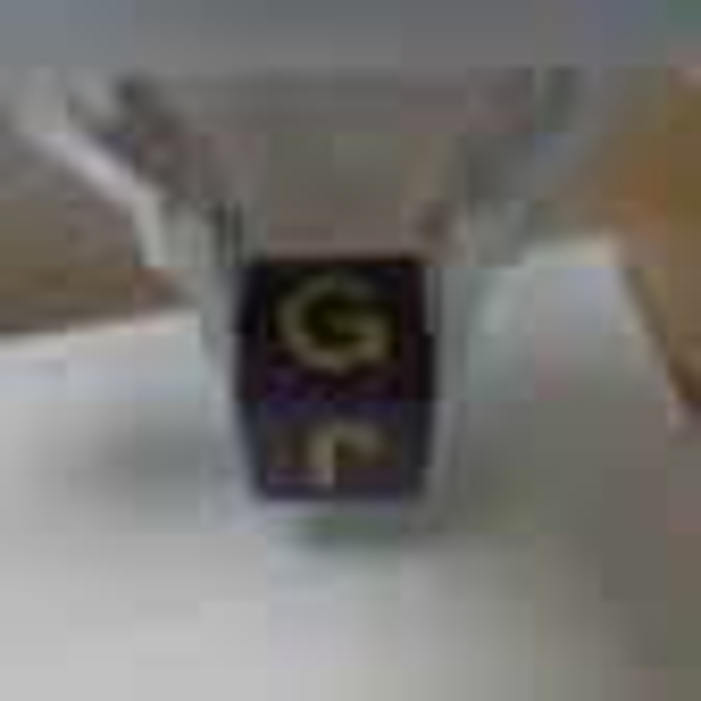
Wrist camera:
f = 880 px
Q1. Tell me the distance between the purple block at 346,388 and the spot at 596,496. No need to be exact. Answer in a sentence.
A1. The vector from the purple block at 346,388 to the spot at 596,496 has a length of 7 cm.

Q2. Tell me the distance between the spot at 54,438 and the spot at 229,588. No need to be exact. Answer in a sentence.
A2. The vector from the spot at 54,438 to the spot at 229,588 has a length of 7 cm.

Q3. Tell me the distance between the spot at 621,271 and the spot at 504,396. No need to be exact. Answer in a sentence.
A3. The vector from the spot at 621,271 to the spot at 504,396 has a length of 5 cm.

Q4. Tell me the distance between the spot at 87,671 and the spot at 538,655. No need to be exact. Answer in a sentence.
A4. The vector from the spot at 87,671 to the spot at 538,655 has a length of 10 cm.

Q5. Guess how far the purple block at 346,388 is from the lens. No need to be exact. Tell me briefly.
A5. The purple block at 346,388 sits 18 cm from the camera.

